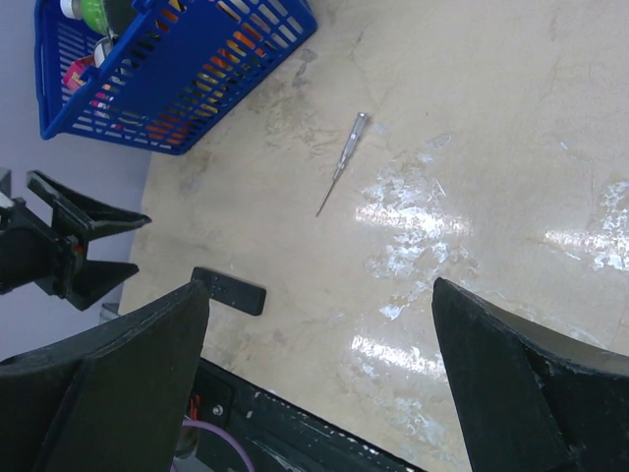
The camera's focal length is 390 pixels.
The point at (186, 216) or the point at (479, 361), which one's closer? Reply in plain English.

That's the point at (479, 361).

0.9m: is the point at (400, 376) farther than that from the camera? (Y/N)

N.

Distance of the point at (460, 30) from the lens? Measure in m. Reply in plain English.

Around 0.413m.

How far is the point at (260, 209) from me, looking through this camera? Measure in m. Reply in plain English.

Estimated at 0.547m.

distance camera the point at (371, 141)
Measure in m. Reply in plain English.

The camera is 0.458m from the point at (371, 141).

